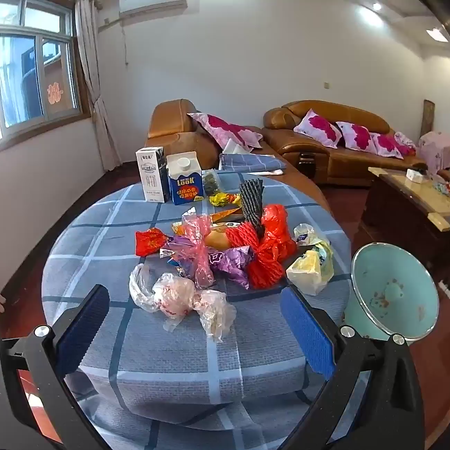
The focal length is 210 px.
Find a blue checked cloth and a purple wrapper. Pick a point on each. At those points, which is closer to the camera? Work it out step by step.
Blue checked cloth: at (242, 163), depth ≈ 121.8 cm
Purple wrapper: at (231, 261), depth ≈ 26.2 cm
Comparison: 26.2 < 121.8
Answer: purple wrapper
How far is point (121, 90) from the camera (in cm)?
217.1
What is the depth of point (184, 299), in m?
0.236
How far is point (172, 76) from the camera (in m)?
2.106
